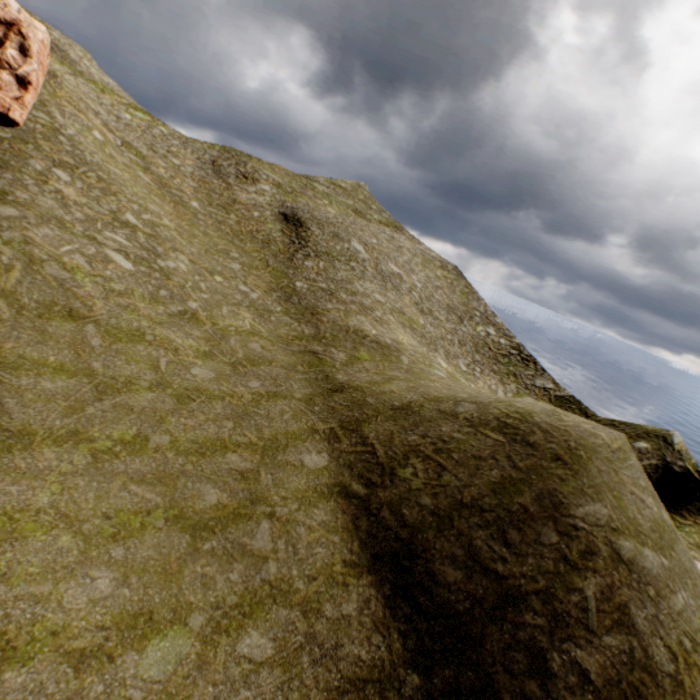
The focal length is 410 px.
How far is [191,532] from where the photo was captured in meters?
13.1

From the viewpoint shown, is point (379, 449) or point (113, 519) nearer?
point (113, 519)

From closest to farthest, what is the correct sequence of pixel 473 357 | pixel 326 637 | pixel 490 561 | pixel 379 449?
pixel 326 637 → pixel 490 561 → pixel 379 449 → pixel 473 357

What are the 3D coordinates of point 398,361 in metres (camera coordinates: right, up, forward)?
(3.01, -0.74, 26.44)

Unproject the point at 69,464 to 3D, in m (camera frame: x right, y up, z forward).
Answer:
(-9.07, -3.71, 12.72)

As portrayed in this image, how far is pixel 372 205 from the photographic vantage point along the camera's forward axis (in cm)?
6969

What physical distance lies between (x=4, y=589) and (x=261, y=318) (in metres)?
19.1

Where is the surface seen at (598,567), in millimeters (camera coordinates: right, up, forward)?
(8085, -7120, 13709)

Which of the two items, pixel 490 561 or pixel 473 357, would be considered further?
pixel 473 357

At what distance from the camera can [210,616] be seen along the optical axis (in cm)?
1146

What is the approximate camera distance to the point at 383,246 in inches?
1794

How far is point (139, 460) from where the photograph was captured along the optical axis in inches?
558

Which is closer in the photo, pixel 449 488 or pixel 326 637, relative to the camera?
pixel 326 637

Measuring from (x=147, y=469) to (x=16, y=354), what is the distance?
6407 millimetres

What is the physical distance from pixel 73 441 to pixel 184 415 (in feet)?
13.7

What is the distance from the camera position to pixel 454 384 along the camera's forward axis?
1001 inches

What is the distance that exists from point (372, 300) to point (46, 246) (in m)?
22.6

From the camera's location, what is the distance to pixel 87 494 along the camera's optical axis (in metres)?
12.3

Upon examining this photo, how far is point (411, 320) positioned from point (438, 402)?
708 inches

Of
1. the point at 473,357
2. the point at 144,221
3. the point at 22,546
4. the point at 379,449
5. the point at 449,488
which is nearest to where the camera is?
the point at 22,546

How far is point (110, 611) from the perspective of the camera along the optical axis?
34.1 ft

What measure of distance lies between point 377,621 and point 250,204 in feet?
126

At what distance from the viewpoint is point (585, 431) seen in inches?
722
